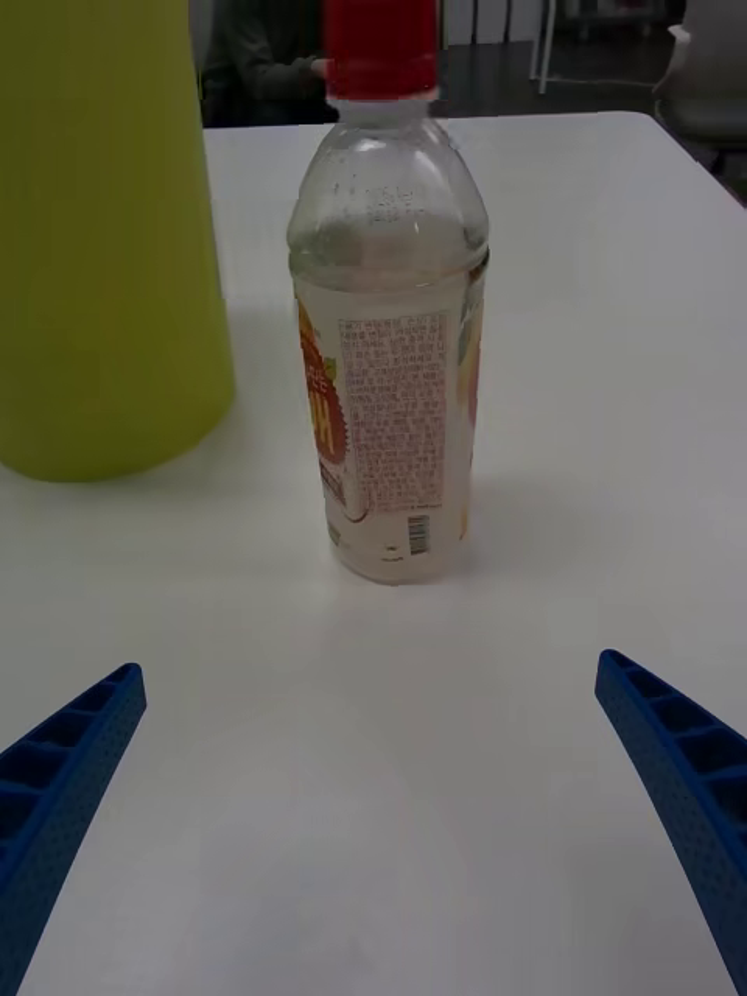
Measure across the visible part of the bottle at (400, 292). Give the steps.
Real size ≈ 6.3 cm
Endpoints: (294, 292), (484, 292)
Size in pixels = 484 - 294 = 190 px
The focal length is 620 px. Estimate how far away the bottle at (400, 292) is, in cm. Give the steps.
Depth = focal length * real size / size in pixels = 620 * 6.3 / 190 = 20.6 cm
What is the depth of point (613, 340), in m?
0.409
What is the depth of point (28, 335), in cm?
27.6
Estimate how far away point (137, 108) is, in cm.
24.9
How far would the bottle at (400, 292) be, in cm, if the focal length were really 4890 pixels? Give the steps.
Depth = focal length * real size / size in pixels = 4890 * 6.3 / 190 = 162.1 cm
